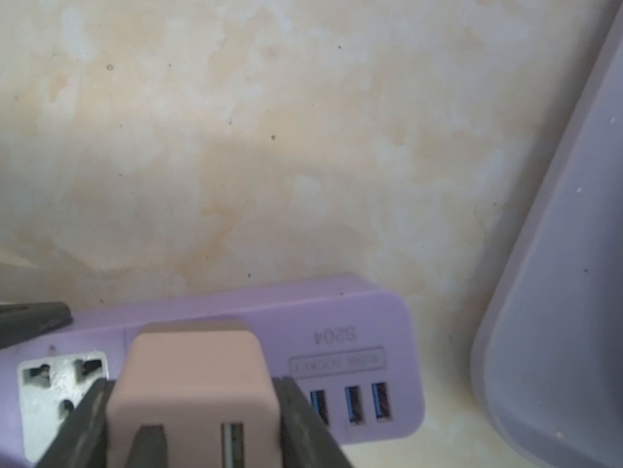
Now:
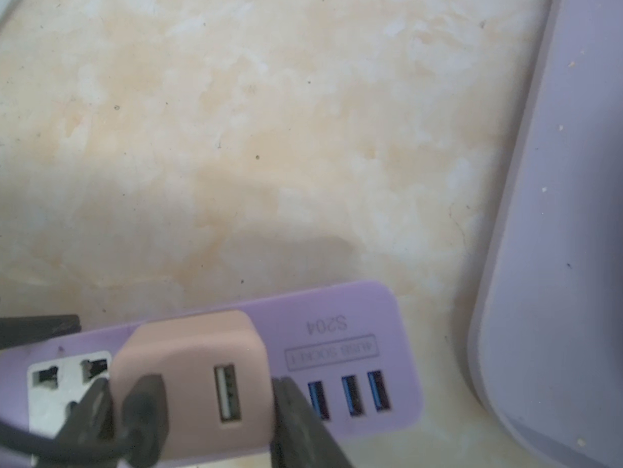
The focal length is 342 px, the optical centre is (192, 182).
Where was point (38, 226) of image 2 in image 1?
[23, 207]
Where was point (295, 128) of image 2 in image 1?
[318, 104]
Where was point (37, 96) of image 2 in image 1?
[10, 47]
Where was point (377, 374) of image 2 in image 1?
[382, 385]
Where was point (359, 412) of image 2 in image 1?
[359, 420]
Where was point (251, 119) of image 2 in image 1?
[269, 90]
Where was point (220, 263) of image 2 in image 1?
[226, 254]
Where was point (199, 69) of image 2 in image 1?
[210, 23]
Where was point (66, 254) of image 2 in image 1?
[56, 238]
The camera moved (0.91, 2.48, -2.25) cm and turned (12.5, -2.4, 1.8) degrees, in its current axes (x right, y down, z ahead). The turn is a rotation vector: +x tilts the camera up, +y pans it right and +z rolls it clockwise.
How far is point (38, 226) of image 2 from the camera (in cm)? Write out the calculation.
In image 1: (23, 207)
Lens distortion: small
Without the rotation = (23, 207) rotated by (-12.5, 2.4, -1.8) degrees = (36, 288)
Shift in y = 288 - 226 = 62 px
Pixels from centre = 288 - 182 = 106 px
Depth = (focal length * move down - pixels from centre * move ahead) / shift = (342 * 2.48 - 106 * (-2.25)) / 62 = (848.16 - (-238.5)) / 62 = 1086.66 / 62 = 17.5 cm
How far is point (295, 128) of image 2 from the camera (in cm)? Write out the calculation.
In image 1: (318, 104)
Lens distortion: small
Without the rotation = (318, 104) rotated by (-12.5, 2.4, -1.8) degrees = (330, 175)
Shift in y = 175 - 128 = 47 px
Pixels from centre = 175 - 182 = -7 px
Depth = (focal length * move down - pixels from centre * move ahead) / shift = (342 * 2.48 - (-7) * (-2.25)) / 47 = (848.16 - 15.75) / 47 = 832.41 / 47 = 17.7 cm
